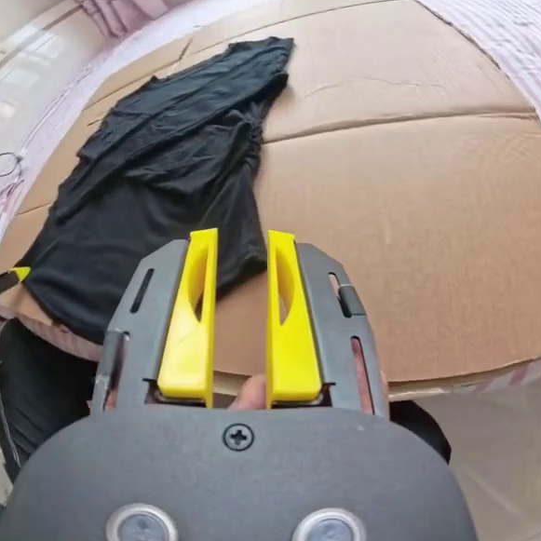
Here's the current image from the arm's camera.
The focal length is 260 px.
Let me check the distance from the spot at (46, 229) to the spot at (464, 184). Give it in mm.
The spot at (46, 229) and the spot at (464, 184) sit about 826 millimeters from each other.
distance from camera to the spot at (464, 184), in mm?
From where the picture was taken, the spot at (464, 184) is about 261 millimeters away.
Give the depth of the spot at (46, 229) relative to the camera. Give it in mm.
The z-distance from the camera to the spot at (46, 229) is 495 millimeters.
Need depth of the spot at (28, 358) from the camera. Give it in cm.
The spot at (28, 358) appears at a camera distance of 46.7 centimeters.
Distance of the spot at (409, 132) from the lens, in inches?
The estimated depth of the spot at (409, 132) from the camera is 12.2 inches.
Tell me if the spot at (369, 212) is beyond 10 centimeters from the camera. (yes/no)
Yes
